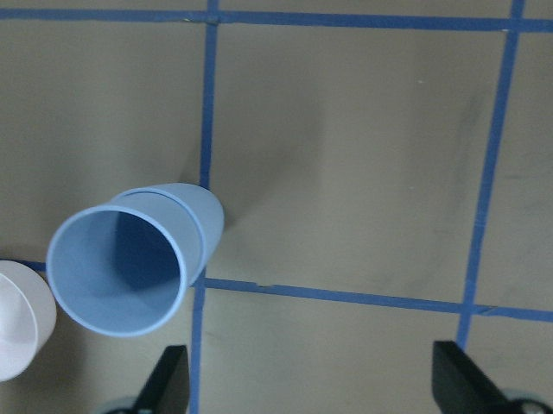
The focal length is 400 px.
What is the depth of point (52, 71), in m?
0.362
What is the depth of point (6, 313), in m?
0.410
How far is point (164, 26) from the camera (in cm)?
34.3
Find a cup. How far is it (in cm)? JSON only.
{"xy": [125, 258], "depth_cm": 29.2}
